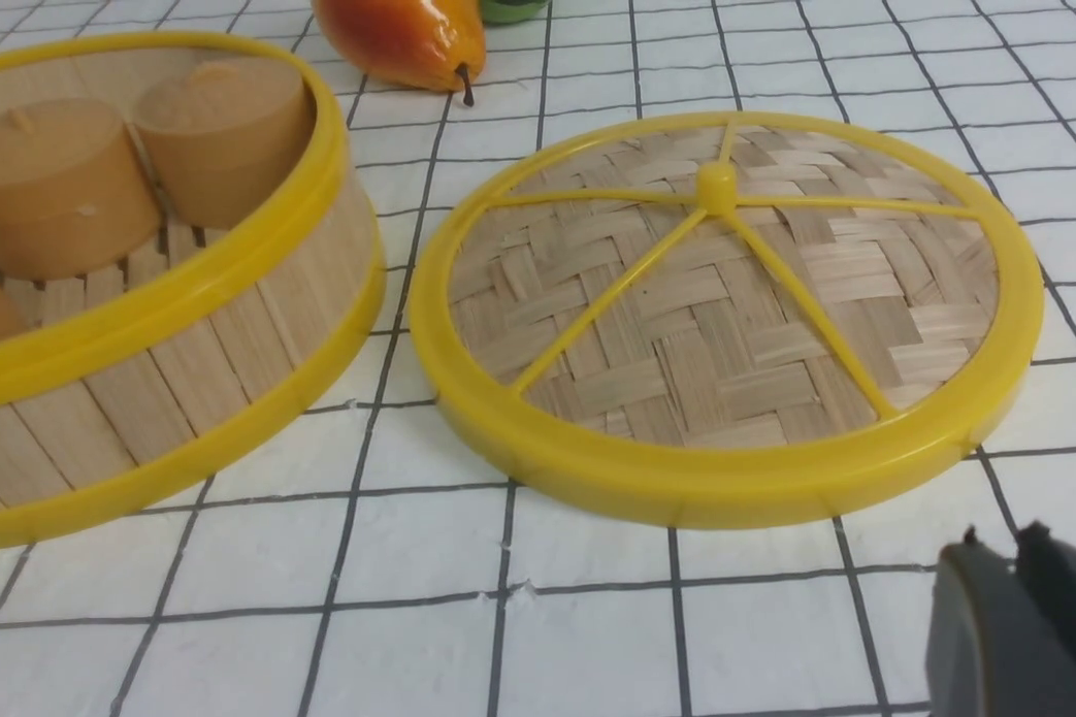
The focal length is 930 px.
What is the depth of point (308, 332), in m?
0.306
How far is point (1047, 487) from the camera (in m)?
0.269
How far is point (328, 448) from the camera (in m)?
0.300
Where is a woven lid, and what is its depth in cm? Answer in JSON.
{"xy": [712, 359], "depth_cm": 28.1}
